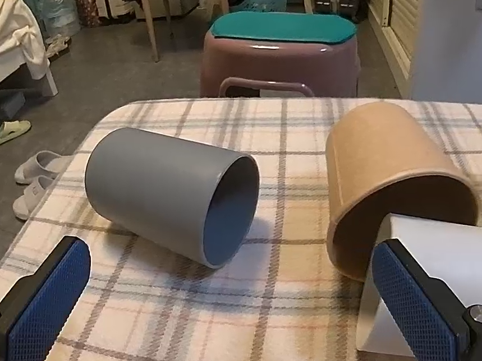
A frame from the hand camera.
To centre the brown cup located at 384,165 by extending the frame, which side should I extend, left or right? right
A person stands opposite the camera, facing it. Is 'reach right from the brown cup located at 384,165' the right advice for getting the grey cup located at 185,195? yes
